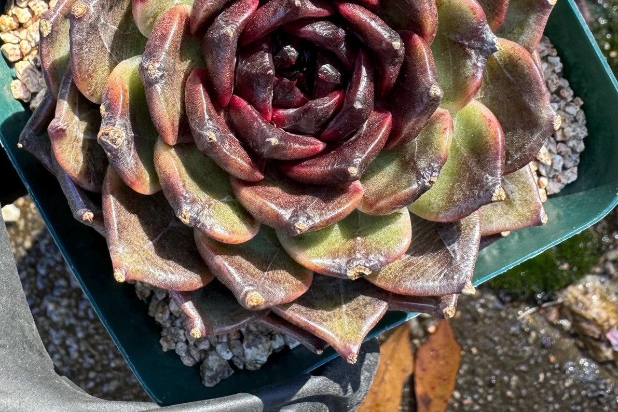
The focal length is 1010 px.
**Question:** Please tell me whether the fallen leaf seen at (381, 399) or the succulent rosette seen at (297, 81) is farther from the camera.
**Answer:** The fallen leaf.

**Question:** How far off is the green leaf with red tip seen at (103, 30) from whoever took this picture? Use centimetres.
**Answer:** 20.0 centimetres.

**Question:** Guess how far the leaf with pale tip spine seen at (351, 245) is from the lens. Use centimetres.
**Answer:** 20.6 centimetres.

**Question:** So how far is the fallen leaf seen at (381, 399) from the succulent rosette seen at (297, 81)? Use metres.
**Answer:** 0.148 metres.

